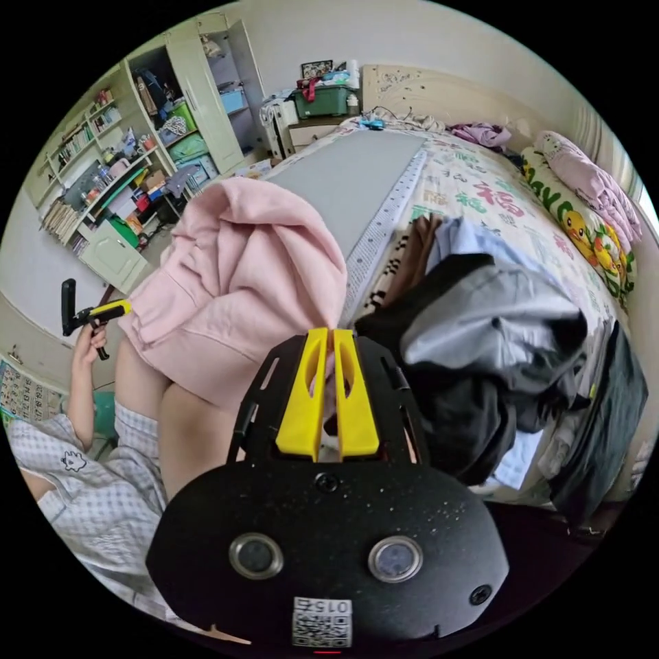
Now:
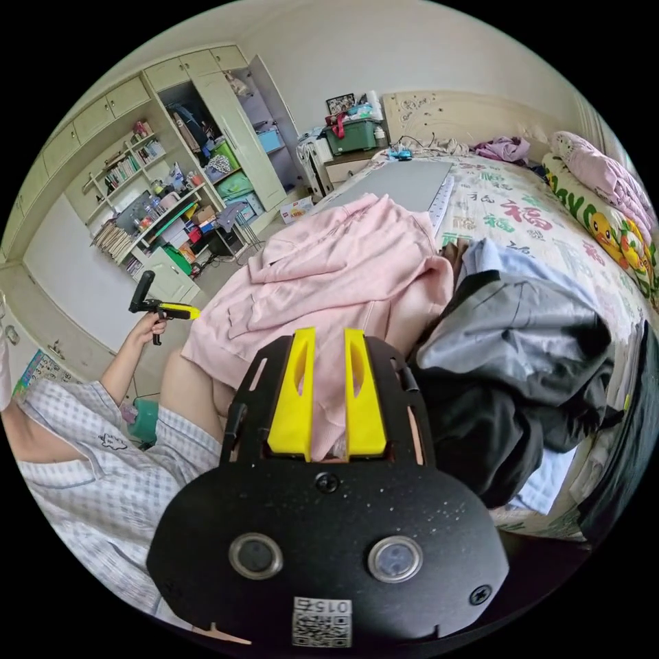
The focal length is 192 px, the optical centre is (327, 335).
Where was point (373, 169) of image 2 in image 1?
[340, 135]
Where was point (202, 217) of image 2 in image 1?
[151, 183]
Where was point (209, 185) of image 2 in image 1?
[162, 148]
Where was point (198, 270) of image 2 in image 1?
[145, 241]
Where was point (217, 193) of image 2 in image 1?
[169, 156]
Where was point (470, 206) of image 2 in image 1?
[442, 182]
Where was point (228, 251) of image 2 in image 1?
[177, 218]
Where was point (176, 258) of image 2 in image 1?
[122, 230]
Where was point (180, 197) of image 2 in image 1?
[130, 163]
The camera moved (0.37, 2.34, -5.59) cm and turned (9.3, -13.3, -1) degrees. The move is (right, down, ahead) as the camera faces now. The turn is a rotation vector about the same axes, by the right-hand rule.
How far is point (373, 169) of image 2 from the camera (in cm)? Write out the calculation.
In image 1: (340, 135)
Lens distortion: too large to triangulate
Depth ≈ 153.9 cm
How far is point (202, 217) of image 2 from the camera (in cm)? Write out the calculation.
In image 1: (151, 183)
Lens distortion: too large to triangulate
Depth ≈ 245.6 cm
